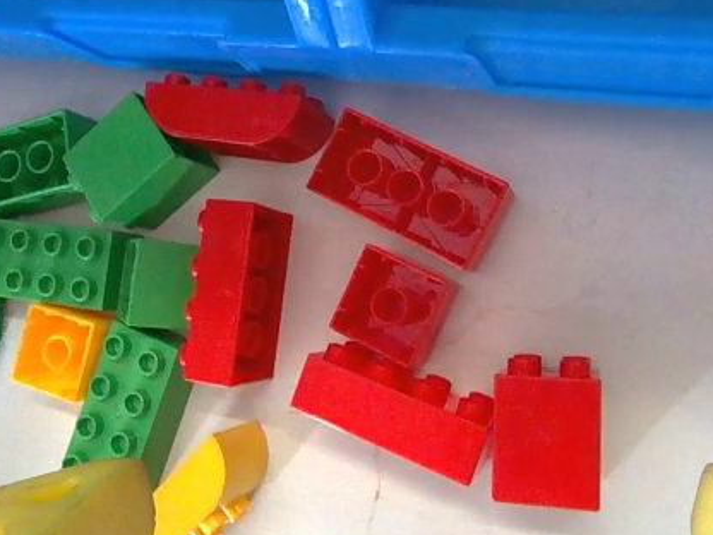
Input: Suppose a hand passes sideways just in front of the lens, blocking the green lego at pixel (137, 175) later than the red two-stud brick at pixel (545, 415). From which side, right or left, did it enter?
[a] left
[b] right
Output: b
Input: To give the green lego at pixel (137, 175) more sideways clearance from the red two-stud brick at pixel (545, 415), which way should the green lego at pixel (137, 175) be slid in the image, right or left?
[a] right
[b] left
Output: b
